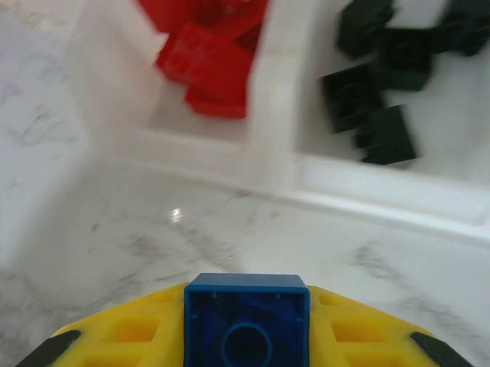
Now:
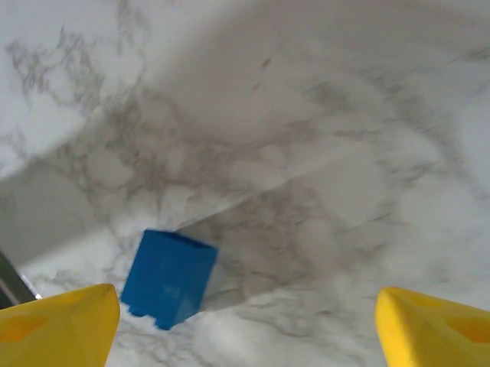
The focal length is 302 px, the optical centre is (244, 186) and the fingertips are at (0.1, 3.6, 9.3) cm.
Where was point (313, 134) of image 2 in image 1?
[139, 284]
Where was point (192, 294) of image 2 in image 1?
out of view
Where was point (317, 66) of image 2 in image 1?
[133, 223]
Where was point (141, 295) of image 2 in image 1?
out of view
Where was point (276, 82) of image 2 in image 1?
[104, 243]
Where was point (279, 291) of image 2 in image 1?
out of view
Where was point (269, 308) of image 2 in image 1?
out of view
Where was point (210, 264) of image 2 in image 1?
out of view
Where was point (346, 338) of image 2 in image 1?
out of view
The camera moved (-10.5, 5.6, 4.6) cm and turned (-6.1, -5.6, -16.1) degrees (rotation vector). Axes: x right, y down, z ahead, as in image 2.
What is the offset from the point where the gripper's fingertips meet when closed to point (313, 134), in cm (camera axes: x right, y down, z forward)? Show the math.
Same point in image 1: (139, 284)
Lens distortion: small
Without the rotation = (139, 284) rotated by (6.1, 5.6, 16.1) degrees = (156, 221)
Disparity in x = 156 - 313 = -157 px
Pixels from centre = 156 - 244 = -88 px
Depth = (focal length × move right - pixels from centre × move ahead) / disparity = (302 × (-10.5) - (-88) × 4.6) / (-157) = (-3171 - (-404.8)) / (-157) = -2766.2 / (-157) = 17.6 cm
Right of the camera = (x - centre x) × depth / focal length = (313 - 244) × 17.6 / 302 = 4.0 cm
Down from the camera = (y - centre y) × depth / focal length = (134 - 186) × 17.6 / 302 = -3.0 cm
Offset = (right, down, depth) - fingertips = (4.0, -3.0, 17.6) - (0.1, 3.6, 9.3) = (3.9, -6.6, 8.3) cm
Would closing now pinch that exact spot? no
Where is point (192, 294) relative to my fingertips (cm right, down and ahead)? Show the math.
Same point in image 1: out of view, so can't triangulate
Depth ≈ 15.3 cm
Right of the camera = (x - centre x) × depth / focal length = (192 - 244) × 15.3 / 302 = -2.6 cm
Down from the camera = (y - centre y) × depth / focal length = (294 - 186) × 15.3 / 302 = 5.5 cm
Offset = (right, down, depth) - fingertips = (-2.6, 5.5, 15.3) - (0.1, 3.6, 9.3) = (-2.7, 1.9, 6.0) cm
Would closing now pinch that exact spot? no
